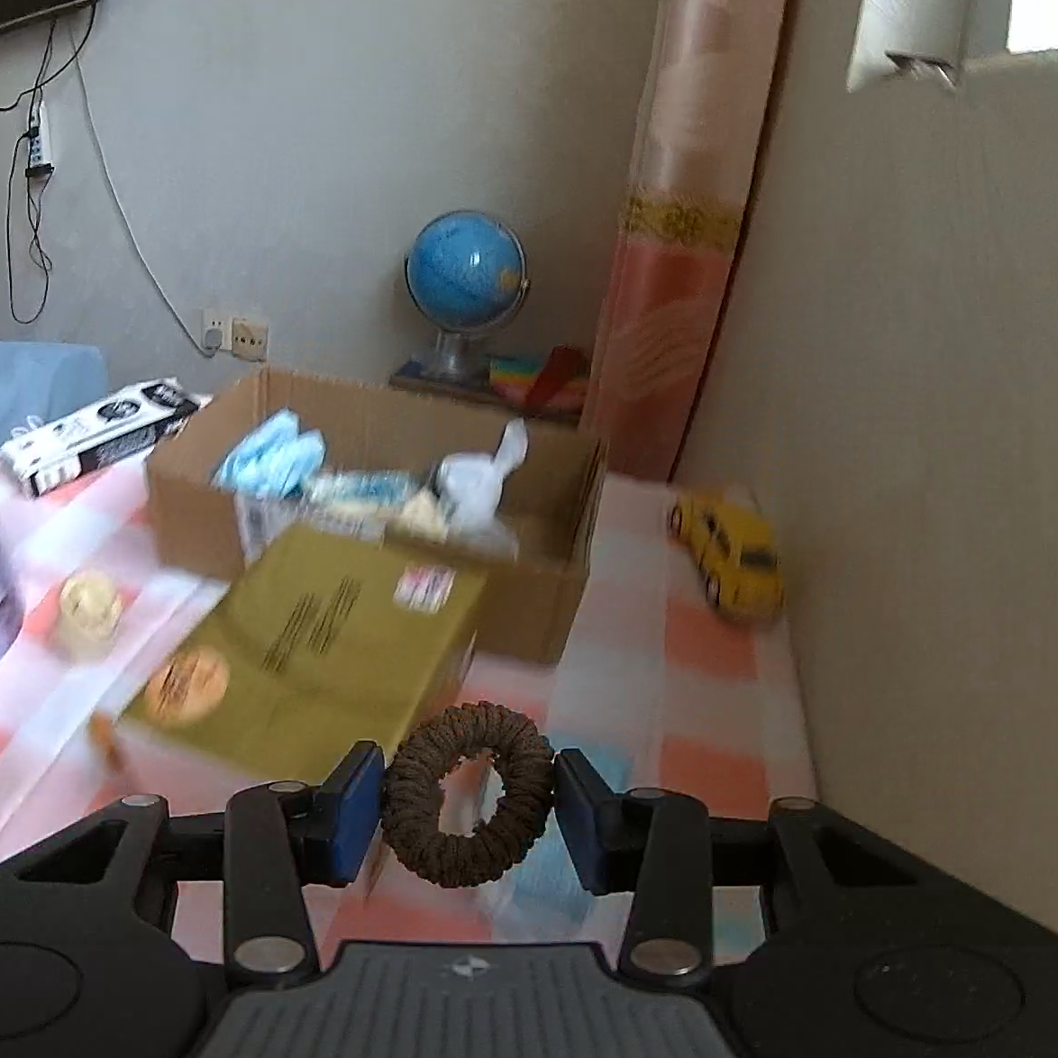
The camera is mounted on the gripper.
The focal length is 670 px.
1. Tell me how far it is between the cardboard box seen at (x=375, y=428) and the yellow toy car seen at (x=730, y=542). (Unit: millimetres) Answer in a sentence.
The distance from the cardboard box seen at (x=375, y=428) to the yellow toy car seen at (x=730, y=542) is 232 mm.
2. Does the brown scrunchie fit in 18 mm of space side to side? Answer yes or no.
No
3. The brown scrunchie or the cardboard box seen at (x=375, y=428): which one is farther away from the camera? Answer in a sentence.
Between the brown scrunchie and the cardboard box seen at (x=375, y=428), the one lying at greater depth is the cardboard box.
